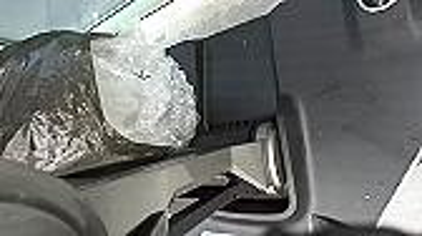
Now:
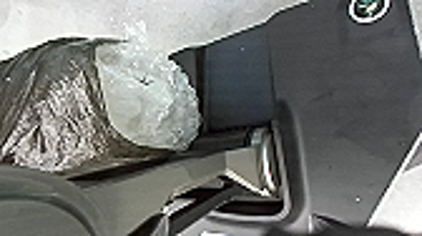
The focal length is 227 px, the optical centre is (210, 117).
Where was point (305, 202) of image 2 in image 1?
[310, 200]
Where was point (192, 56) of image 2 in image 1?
[191, 49]
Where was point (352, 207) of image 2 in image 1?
[362, 205]
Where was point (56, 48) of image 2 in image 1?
[48, 41]
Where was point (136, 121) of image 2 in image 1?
[133, 119]
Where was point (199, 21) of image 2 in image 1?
[198, 14]
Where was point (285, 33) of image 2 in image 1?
[289, 24]
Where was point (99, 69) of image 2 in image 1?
[93, 63]
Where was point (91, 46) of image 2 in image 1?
[86, 38]
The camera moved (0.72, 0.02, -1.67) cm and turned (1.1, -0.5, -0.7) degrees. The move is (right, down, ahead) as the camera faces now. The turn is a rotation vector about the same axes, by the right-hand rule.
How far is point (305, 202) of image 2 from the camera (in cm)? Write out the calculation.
Same point in image 1: (310, 200)
Lens distortion: small
Without the rotation = (310, 200) rotated by (-1.1, 0.5, 0.7) degrees = (312, 207)
Shift in x = 312 - 305 = 7 px, too small to triangulate
Depth ~ 38.5 cm
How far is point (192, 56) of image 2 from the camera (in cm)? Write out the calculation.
Same point in image 1: (191, 49)
Lens distortion: small
Without the rotation = (191, 49) rotated by (-1.1, 0.5, 0.7) degrees = (194, 54)
Shift in x = 194 - 192 = 2 px, too small to triangulate
Depth ~ 59.1 cm
